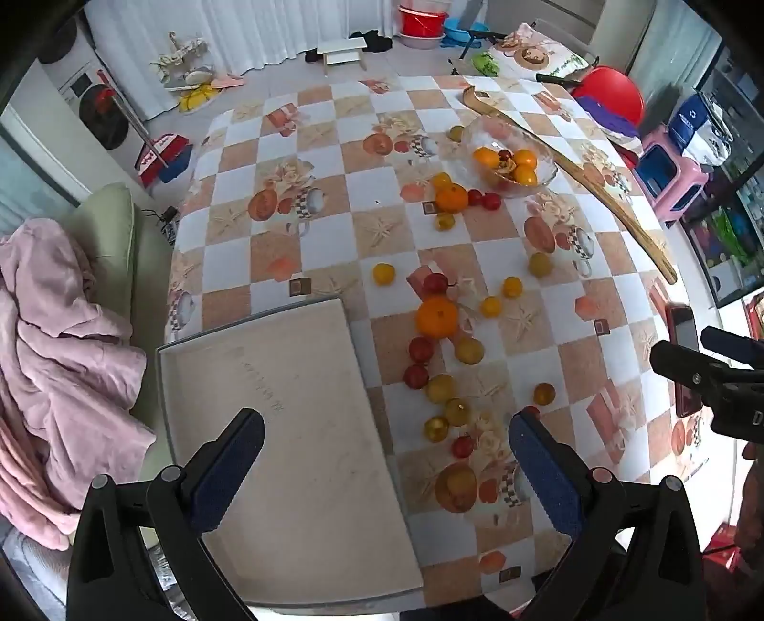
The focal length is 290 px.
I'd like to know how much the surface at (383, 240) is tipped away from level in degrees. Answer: 0 deg.
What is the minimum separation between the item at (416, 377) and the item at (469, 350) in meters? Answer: 0.031 m.
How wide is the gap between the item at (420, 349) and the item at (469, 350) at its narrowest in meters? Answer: 0.020 m.
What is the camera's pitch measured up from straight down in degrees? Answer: 18 deg.
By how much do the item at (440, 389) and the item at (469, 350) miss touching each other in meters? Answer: 0.019 m.
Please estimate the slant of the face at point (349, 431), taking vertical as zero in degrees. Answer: 88 deg.
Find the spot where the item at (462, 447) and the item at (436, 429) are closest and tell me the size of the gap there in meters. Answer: 0.014 m.
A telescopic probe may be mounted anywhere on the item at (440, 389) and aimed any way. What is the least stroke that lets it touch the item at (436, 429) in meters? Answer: 0.013 m.
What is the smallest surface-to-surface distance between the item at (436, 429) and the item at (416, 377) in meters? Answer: 0.029 m.
